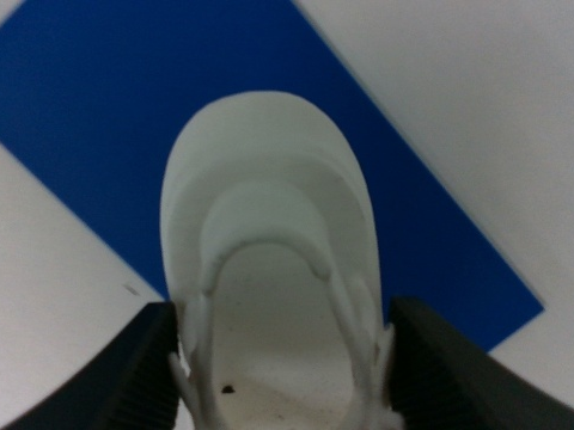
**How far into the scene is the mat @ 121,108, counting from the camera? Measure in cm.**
15.9 centimeters.

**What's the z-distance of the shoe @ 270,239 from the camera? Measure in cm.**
11.6 centimeters.

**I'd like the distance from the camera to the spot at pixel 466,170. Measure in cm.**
17.5 centimeters.

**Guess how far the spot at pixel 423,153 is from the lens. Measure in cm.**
17.2 centimeters.

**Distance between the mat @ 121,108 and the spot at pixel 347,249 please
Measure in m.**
0.081 meters.

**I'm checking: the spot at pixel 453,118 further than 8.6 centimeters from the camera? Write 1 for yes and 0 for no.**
1

